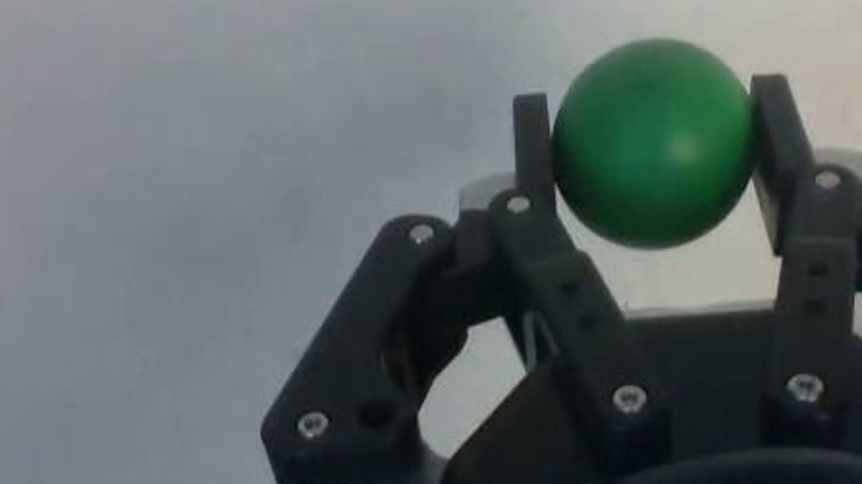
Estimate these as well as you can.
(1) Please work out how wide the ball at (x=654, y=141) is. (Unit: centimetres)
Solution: 3.4 centimetres
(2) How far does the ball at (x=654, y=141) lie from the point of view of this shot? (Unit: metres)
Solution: 0.198 metres
